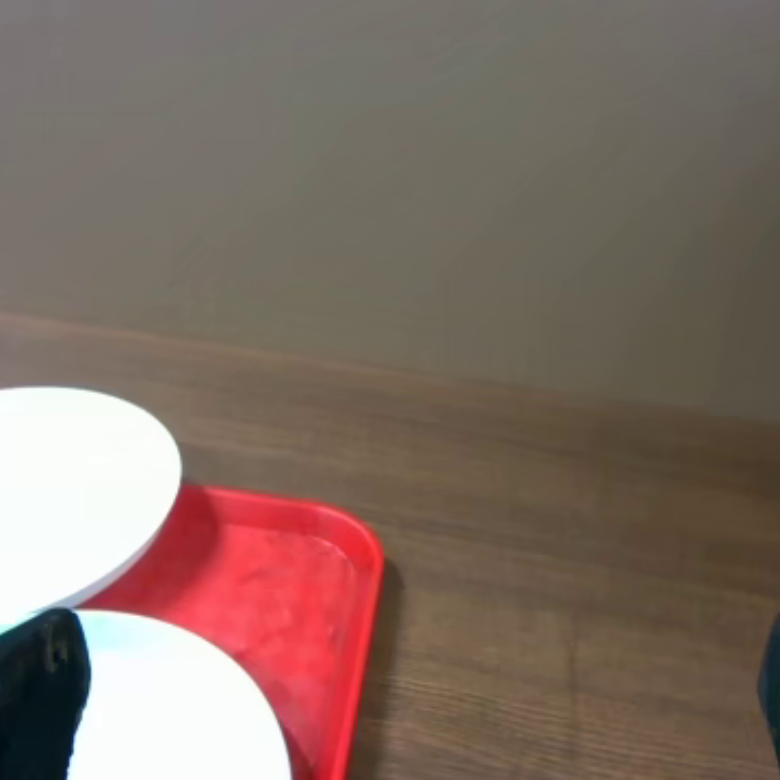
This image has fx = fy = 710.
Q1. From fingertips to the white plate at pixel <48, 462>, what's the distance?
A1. About 0.390 metres straight-line.

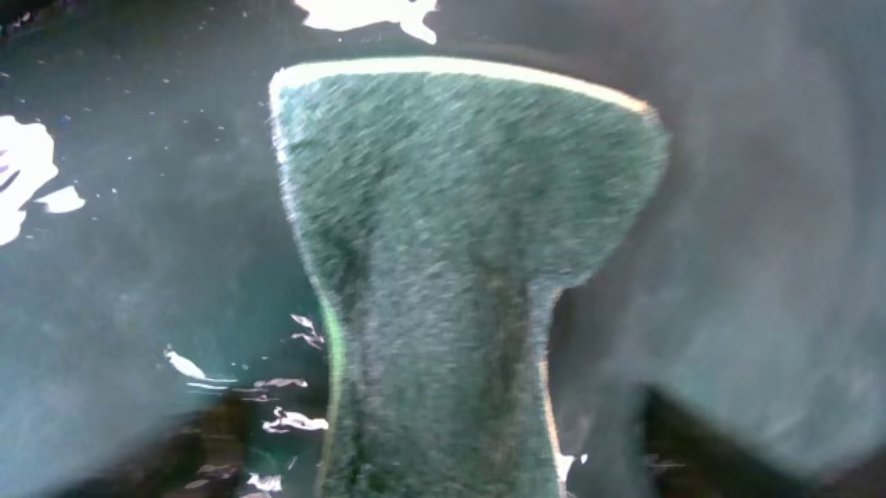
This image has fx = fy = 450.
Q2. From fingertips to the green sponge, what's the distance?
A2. About 0.051 metres straight-line.

